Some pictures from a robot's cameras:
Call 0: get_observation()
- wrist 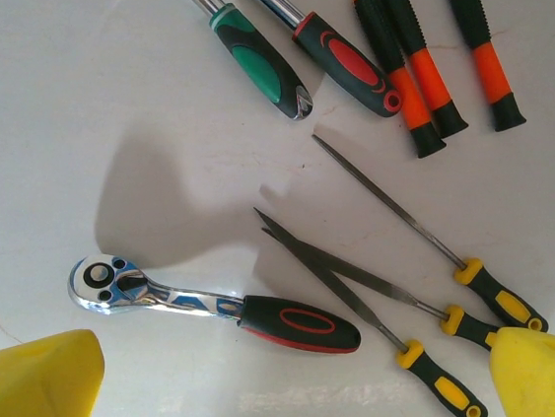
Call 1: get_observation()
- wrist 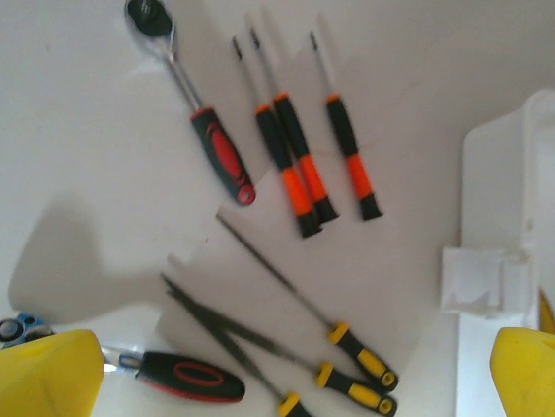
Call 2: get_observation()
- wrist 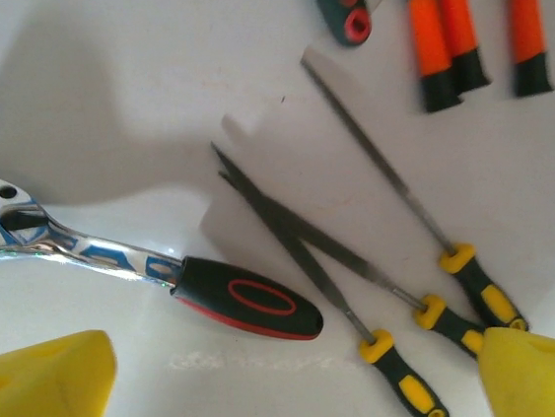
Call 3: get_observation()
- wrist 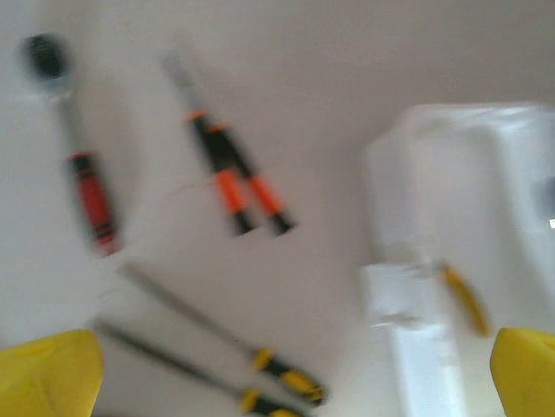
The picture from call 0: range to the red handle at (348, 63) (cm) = 19.2
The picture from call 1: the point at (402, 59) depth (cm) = 30.7
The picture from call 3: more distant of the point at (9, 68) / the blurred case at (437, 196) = blurred case at (437, 196)
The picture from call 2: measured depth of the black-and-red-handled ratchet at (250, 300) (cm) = 15.2
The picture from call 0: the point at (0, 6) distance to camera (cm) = 19.4
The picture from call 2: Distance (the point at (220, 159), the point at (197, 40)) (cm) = 4.6
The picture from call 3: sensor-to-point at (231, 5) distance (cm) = 30.9
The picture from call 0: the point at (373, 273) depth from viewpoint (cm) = 21.6
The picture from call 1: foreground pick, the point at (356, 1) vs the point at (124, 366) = point at (124, 366)
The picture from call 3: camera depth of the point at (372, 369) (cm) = 30.7
